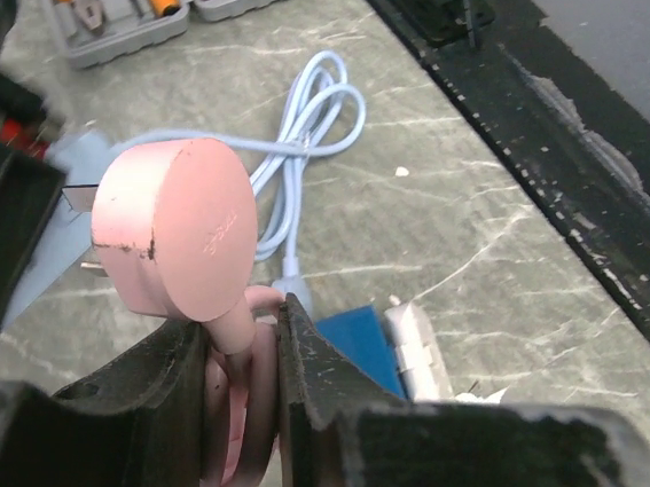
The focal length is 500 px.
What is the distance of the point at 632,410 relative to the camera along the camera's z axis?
1.098 ft

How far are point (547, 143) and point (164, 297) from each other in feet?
1.31

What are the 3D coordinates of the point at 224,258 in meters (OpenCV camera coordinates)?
(-0.021, 0.003, 0.100)

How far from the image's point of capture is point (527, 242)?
0.38 m

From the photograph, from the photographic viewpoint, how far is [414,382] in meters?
0.28

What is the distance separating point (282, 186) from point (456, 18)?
238 millimetres

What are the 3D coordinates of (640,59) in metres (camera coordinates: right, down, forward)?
(0.270, -0.159, 0.456)

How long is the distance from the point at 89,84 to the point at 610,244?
1.448 feet

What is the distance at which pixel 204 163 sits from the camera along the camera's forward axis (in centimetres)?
9.3

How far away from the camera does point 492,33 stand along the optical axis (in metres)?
0.46

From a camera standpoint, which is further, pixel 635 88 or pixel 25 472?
pixel 635 88

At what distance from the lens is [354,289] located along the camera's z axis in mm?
356

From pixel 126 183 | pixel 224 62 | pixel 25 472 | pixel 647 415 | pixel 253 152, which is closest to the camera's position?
pixel 25 472

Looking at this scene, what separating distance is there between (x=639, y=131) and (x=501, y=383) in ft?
0.79

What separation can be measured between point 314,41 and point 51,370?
35.1cm

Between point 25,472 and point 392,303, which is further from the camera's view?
point 392,303

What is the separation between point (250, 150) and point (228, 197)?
305mm

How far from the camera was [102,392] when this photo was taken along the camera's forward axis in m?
0.07

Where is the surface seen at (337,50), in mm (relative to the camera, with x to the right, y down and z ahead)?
(10, -173, 448)

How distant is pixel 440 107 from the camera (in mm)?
428

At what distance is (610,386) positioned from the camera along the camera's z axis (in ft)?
1.12

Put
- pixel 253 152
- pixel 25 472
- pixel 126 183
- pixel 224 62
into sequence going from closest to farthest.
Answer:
1. pixel 25 472
2. pixel 126 183
3. pixel 253 152
4. pixel 224 62

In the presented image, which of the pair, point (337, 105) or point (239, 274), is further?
point (337, 105)
